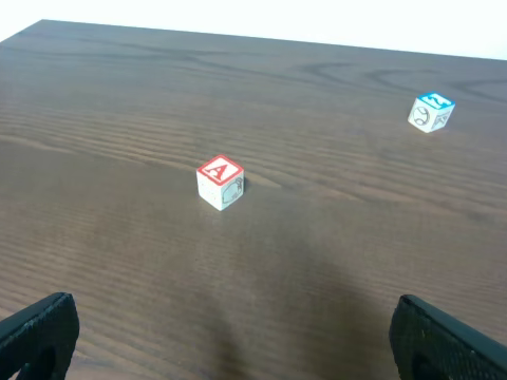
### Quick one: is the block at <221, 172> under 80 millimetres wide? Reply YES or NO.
YES

